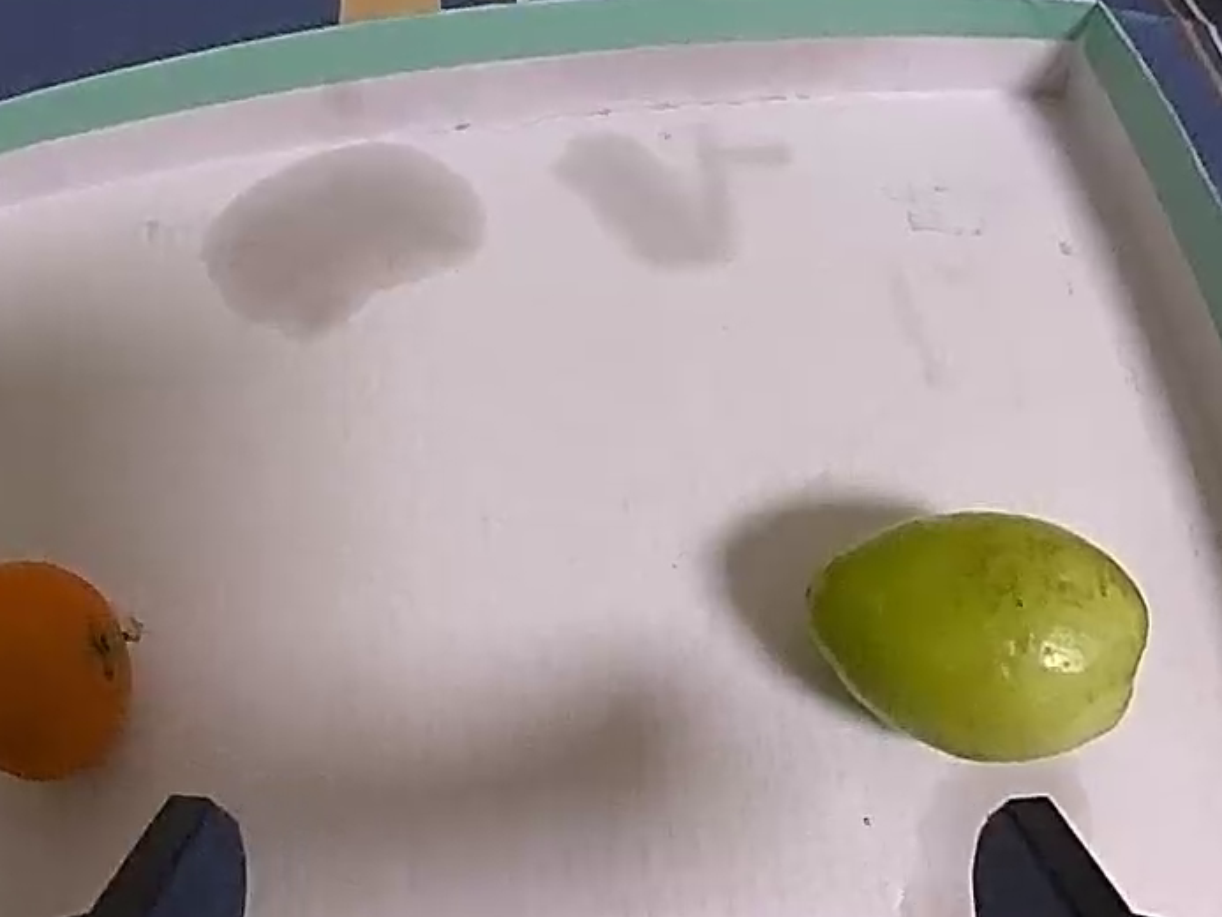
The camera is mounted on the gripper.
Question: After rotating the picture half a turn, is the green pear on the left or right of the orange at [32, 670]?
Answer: Left.

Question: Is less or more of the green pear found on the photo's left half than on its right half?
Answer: Less.

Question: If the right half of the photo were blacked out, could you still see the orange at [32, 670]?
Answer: Yes.

